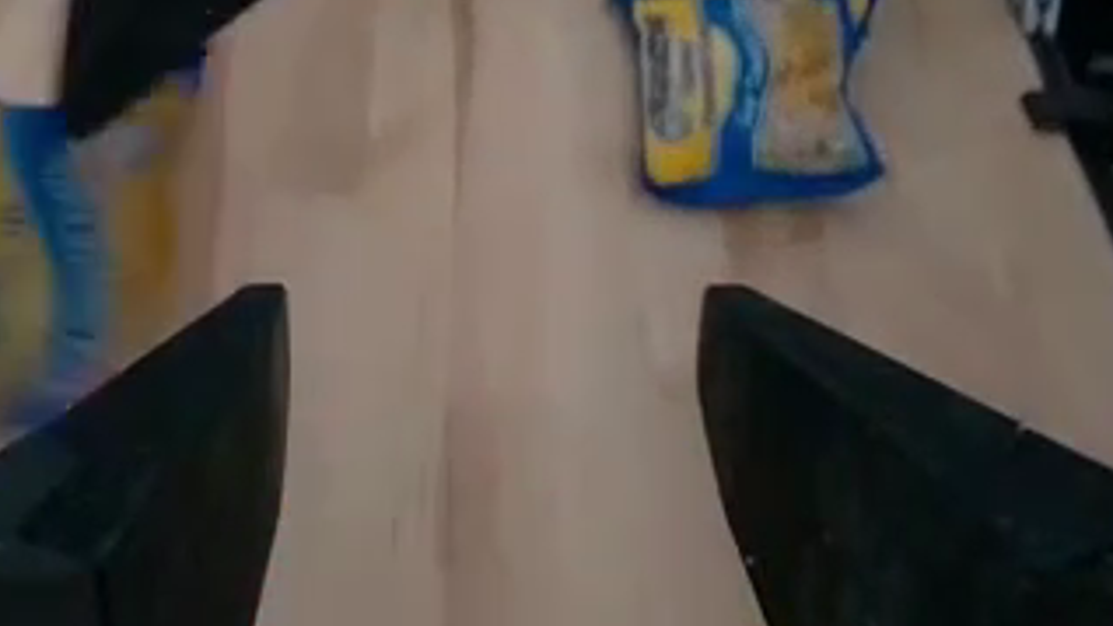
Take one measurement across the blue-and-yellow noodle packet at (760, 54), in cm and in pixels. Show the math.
True size: about 11.5 cm
Edge pixels: (638, 54), (855, 54)
Size in pixels = 855 - 638 = 217 px
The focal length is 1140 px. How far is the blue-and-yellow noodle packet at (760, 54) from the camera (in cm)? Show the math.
Distance from the camera = focal length * true size / size in pixels = 1140 * 11.5 / 217 = 60.4 cm
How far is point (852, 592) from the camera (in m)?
0.078
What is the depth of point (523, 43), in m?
0.637
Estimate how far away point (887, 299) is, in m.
0.543
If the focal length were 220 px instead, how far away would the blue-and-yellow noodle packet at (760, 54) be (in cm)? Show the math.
Distance from the camera = focal length * true size / size in pixels = 220 * 11.5 / 217 = 11.7 cm
